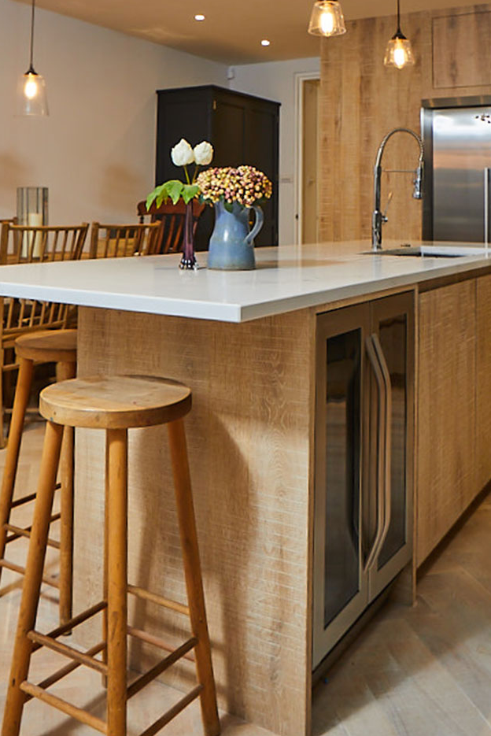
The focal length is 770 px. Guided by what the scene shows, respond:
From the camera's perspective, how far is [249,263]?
6.65 feet

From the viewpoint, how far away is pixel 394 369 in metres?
1.93

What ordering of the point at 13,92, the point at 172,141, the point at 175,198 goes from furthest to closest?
the point at 172,141, the point at 13,92, the point at 175,198

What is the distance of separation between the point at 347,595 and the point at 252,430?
50 cm

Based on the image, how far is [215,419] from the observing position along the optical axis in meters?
1.68

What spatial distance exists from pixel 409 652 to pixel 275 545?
591mm

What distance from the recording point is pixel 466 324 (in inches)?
97.8

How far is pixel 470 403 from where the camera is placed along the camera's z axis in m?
2.60

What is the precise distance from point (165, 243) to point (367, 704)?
356 centimetres

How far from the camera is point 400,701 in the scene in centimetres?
178

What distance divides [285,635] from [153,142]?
5952mm

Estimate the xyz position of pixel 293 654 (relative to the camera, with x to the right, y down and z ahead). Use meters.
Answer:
(0.10, 0.56, 1.61)

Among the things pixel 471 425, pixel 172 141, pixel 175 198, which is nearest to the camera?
pixel 175 198

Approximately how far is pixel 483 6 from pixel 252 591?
201 inches

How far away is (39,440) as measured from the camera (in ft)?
11.8

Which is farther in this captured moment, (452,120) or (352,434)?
(452,120)

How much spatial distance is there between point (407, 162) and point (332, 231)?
0.81 m

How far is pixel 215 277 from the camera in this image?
6.12ft

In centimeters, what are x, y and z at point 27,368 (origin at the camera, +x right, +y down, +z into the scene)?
(-55, 0, 196)

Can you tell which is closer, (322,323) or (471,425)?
(322,323)

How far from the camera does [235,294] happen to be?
4.72 ft

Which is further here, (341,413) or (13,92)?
(13,92)

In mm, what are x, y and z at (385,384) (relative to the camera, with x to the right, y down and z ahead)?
(335, 35, 1850)
